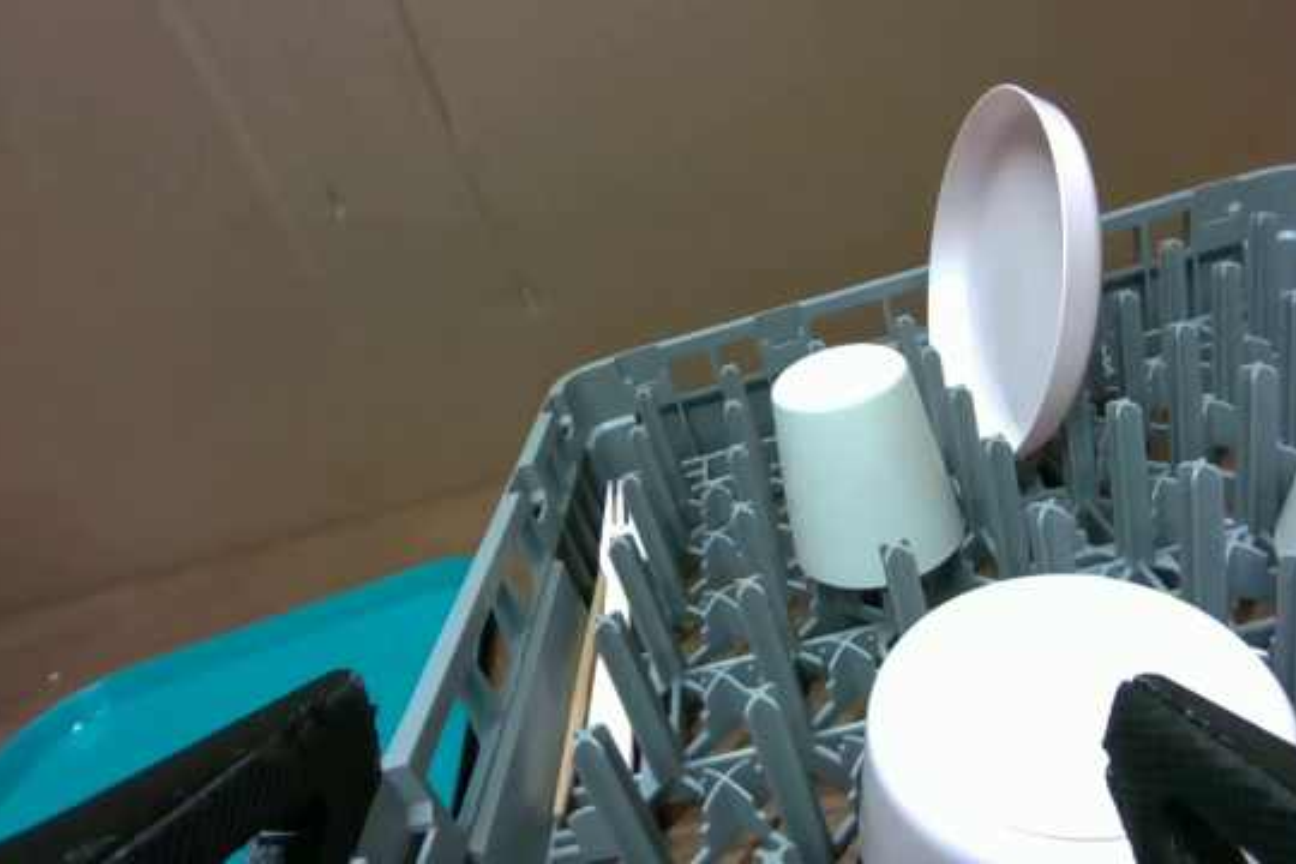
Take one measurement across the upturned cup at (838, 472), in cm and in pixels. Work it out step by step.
Physical span ~ 6.3 cm
Edges: (786, 490), (934, 441)
Span in pixels = sqrt((934 - 786)**2 + (490 - 441)**2) = 156 px
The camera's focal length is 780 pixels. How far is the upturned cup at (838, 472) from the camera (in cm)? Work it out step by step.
Depth = focal length * physical span / span in pixels = 780 * 6.3 / 156 = 31.5 cm
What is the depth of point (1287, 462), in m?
0.328
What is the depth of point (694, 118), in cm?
54.0
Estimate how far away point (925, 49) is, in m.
0.528
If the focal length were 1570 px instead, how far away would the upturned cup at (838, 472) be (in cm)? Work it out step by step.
Depth = focal length * physical span / span in pixels = 1570 * 6.3 / 156 = 63.4 cm
